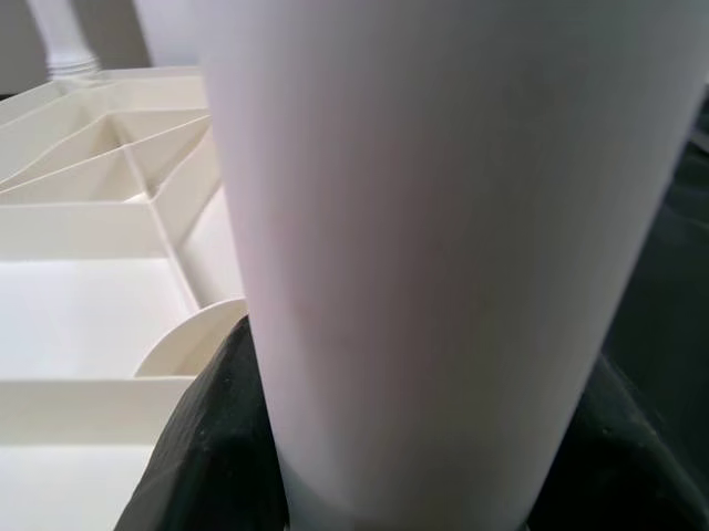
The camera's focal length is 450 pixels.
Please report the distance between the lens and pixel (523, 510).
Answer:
2.3 inches
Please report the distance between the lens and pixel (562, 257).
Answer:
2.0 inches
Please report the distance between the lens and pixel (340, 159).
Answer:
1.8 inches
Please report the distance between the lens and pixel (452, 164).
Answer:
1.8 inches
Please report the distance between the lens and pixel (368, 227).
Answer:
1.9 inches
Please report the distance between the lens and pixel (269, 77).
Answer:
1.8 inches
